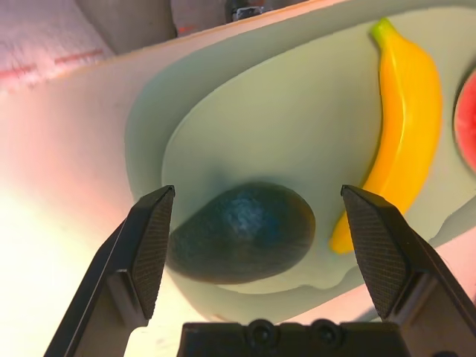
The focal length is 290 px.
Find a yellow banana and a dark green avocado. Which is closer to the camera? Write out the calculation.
Yellow banana: pixel (410, 85), depth ≈ 19.1 cm
Dark green avocado: pixel (253, 230), depth ≈ 17.0 cm
Compare the depths: 17.0 < 19.1
Answer: dark green avocado
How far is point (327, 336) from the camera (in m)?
0.061
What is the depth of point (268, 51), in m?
0.179
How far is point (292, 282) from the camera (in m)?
0.223
